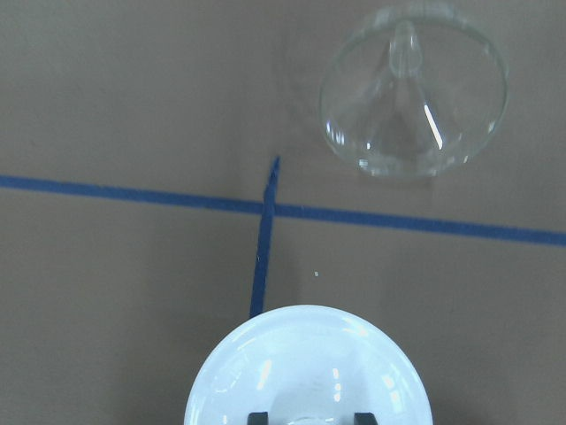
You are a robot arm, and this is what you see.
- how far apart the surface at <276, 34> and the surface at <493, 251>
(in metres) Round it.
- That's roughly 0.23 metres.
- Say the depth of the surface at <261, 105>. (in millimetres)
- Estimated at 321 millimetres.
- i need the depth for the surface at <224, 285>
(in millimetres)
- 304 millimetres, roughly.
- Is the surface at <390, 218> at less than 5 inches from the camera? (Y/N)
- N
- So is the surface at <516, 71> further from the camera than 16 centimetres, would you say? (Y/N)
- Y
